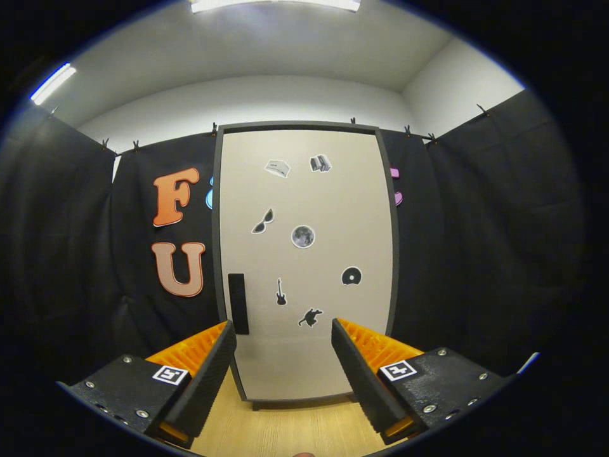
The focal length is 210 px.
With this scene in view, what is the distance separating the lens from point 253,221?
1.454 ft

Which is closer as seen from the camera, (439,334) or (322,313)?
(322,313)

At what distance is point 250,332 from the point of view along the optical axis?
42.1 cm

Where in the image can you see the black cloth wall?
(481, 254)

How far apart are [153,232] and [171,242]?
0.140 m

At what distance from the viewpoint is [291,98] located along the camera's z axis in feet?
4.837

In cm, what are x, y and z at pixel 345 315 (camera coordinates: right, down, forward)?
(10.1, 23.2, 44.2)

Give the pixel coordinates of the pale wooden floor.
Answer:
[284, 431]

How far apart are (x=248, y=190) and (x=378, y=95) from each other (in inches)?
81.23

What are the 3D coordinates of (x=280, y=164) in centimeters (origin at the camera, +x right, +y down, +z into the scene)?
(-5.4, -17.4, 46.6)

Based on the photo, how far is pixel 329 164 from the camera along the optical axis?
0.478 m

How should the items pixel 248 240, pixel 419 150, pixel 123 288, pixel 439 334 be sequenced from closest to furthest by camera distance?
pixel 248 240 < pixel 123 288 < pixel 439 334 < pixel 419 150

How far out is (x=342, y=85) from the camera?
157.0 cm

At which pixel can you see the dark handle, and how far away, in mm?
(238, 303), 415 mm

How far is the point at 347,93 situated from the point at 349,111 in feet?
1.006

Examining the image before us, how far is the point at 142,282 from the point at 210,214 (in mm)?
597

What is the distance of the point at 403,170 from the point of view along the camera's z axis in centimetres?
114.3

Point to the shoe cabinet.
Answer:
(306, 254)

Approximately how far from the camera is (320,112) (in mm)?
1483

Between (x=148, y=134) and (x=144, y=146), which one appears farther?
(x=148, y=134)

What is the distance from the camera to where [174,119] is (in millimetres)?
1297
